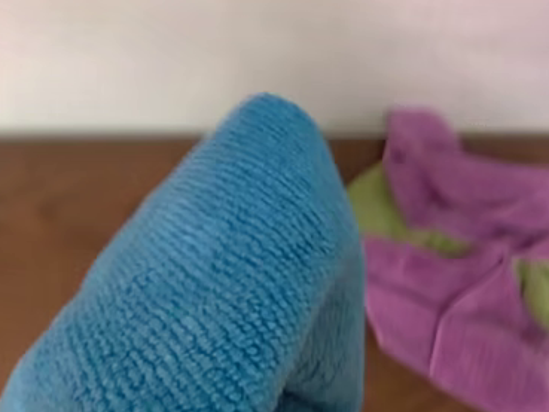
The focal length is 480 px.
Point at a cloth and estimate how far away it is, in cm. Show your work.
Position in the image: (456, 327)
Edge pixels: (412, 368), (520, 299)
Size in pixels = sqrt((520 - 412)^2 + (368 - 299)^2) = 128 px
Real size ≈ 12.6 cm
Distance from the camera = focal length * real size / size in pixels = 480 * 12.6 / 128 = 47.2 cm
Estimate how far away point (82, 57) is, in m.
0.52
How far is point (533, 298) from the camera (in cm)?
47.6
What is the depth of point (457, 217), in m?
0.51
